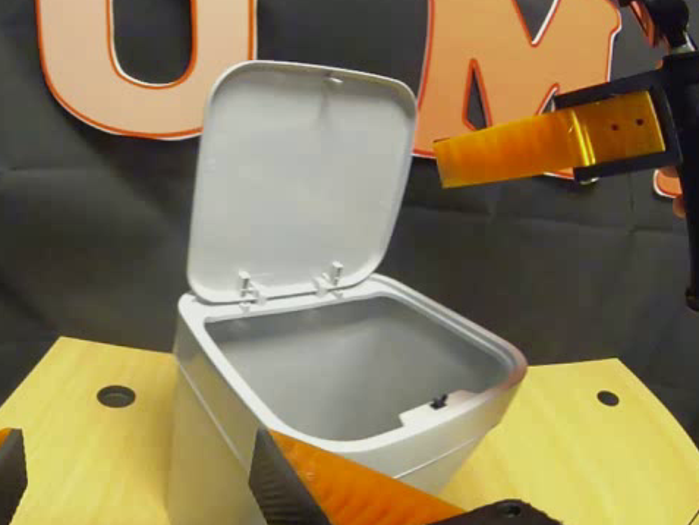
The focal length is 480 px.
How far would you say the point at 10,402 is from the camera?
51.1cm

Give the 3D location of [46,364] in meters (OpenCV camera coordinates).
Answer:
(-0.465, 0.199, 0.619)

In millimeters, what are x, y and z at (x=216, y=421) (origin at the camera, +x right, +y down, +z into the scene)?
(-79, 120, 286)

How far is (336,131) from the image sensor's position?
0.36m

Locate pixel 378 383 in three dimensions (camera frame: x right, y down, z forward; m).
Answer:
(0.040, 0.143, 0.496)

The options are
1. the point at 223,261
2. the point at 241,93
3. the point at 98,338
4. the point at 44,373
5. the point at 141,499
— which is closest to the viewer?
the point at 241,93

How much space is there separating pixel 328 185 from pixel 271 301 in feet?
0.40

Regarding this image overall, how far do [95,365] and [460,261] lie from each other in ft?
1.96

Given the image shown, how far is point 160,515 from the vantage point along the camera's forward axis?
1.456 feet

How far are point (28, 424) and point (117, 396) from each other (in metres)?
0.15

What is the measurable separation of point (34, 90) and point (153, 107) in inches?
6.60

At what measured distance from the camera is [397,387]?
47.2cm

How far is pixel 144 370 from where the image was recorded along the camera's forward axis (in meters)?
0.69

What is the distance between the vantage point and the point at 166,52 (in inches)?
18.56

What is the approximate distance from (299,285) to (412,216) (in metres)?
0.26

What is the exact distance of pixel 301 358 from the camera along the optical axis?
470 millimetres

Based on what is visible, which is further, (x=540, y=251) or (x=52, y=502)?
(x=540, y=251)

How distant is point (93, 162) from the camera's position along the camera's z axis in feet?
1.76

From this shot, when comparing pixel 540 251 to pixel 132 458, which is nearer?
pixel 132 458

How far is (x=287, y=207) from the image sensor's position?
0.38 meters

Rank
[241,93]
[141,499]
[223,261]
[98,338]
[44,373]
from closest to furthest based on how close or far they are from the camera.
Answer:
[241,93]
[223,261]
[141,499]
[44,373]
[98,338]

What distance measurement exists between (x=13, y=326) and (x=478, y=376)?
0.70m

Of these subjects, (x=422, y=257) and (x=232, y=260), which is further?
(x=422, y=257)
